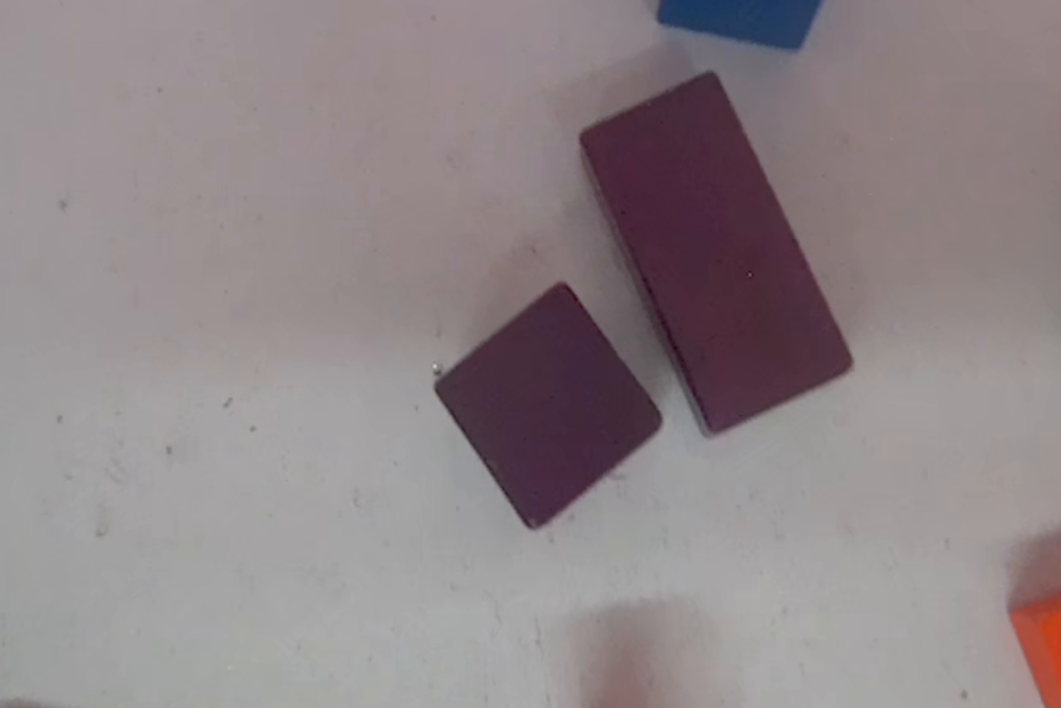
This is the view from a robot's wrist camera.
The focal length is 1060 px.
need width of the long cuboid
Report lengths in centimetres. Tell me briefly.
In reality, the long cuboid is 3.0 cm wide.
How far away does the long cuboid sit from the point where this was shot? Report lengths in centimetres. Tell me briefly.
The long cuboid is at a depth of 20.0 cm.
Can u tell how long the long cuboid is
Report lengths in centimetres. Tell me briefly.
The longest measurement of the long cuboid is around 6.0 cm.
